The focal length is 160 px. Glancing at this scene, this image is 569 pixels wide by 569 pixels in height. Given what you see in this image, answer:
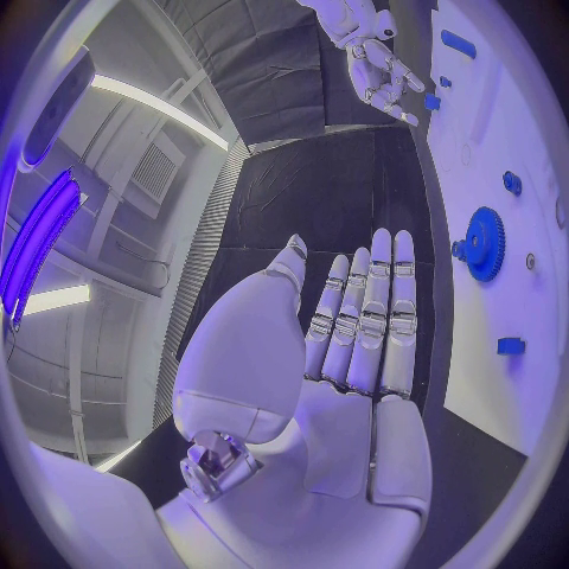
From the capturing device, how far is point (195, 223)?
1.477m

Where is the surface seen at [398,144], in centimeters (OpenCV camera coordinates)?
(68.0, -69.6, 68.8)

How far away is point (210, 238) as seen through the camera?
128.3cm

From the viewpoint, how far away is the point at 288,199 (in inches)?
37.35

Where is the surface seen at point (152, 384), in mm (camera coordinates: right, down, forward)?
(-1293, 752, 1111)

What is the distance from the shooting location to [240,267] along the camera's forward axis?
98.4 cm

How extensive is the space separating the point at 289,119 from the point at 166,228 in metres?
1.666

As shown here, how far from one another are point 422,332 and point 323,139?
1173 millimetres

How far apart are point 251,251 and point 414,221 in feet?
2.916

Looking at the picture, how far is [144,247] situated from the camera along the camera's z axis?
1.415 metres

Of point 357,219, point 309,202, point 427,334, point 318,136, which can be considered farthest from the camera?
point 318,136

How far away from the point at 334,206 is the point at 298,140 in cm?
71.9

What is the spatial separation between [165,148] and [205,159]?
1.943ft

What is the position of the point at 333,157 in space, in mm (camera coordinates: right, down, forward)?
(302, -673, 886)

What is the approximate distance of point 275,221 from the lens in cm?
94.8

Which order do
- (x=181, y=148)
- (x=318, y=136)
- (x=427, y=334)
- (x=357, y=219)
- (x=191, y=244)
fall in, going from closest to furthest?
(x=427, y=334) < (x=357, y=219) < (x=318, y=136) < (x=191, y=244) < (x=181, y=148)

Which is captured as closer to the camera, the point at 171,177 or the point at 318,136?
the point at 318,136

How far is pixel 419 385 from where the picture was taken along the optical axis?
0.426m

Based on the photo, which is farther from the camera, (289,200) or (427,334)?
(289,200)

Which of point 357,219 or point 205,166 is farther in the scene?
point 205,166

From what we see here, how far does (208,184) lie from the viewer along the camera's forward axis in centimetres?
162.3

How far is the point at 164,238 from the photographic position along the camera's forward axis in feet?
5.093

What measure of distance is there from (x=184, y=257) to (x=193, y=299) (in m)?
0.463
